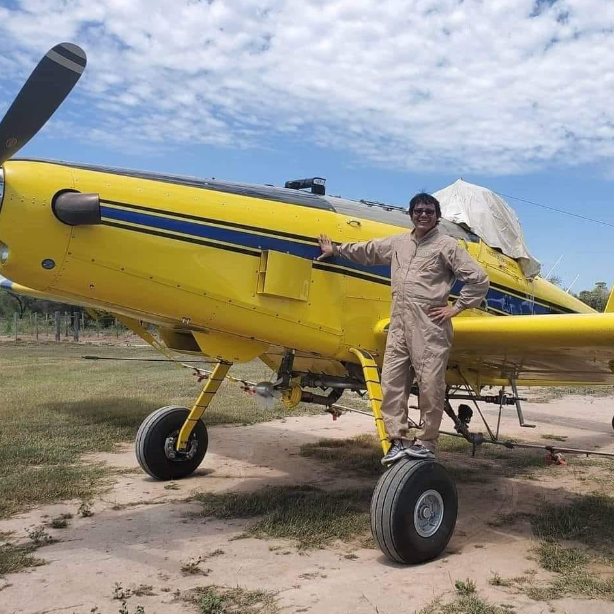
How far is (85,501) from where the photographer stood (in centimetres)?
549

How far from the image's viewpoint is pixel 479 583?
12.6 ft

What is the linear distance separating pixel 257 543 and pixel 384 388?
148cm

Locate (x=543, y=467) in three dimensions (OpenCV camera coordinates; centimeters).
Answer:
(301, 204, 773)

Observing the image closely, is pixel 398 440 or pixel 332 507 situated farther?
pixel 332 507

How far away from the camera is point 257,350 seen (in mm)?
5140

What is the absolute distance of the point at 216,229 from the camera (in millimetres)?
4489

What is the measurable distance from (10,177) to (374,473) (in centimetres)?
496

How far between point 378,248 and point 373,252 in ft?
0.18

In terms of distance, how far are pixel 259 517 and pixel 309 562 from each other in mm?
1102

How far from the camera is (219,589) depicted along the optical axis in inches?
143

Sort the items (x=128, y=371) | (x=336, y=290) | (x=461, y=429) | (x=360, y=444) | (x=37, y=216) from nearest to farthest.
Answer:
(x=37, y=216), (x=336, y=290), (x=461, y=429), (x=360, y=444), (x=128, y=371)

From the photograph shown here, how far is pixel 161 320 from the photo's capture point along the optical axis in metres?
4.87

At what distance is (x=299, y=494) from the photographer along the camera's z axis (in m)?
5.85

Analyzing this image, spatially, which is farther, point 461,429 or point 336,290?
point 461,429

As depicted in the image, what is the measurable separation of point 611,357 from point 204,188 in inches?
149

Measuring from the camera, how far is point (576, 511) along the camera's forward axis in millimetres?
5526

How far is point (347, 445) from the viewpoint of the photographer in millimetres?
8562

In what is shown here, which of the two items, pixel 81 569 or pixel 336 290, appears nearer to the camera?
pixel 81 569

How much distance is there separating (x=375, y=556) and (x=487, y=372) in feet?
10.2

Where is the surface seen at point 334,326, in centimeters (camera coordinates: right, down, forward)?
(22, 16, 499)

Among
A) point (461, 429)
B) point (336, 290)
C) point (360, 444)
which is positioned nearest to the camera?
point (336, 290)

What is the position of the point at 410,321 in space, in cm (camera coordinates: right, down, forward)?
(77, 11, 447)
